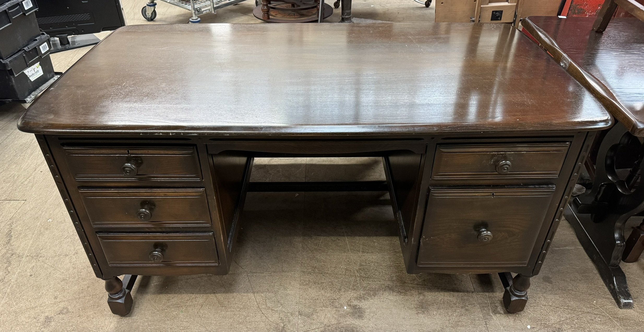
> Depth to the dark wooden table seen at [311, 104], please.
1.37 metres
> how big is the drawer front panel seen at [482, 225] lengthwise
0.36 metres
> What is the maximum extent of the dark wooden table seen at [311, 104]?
1.62 metres
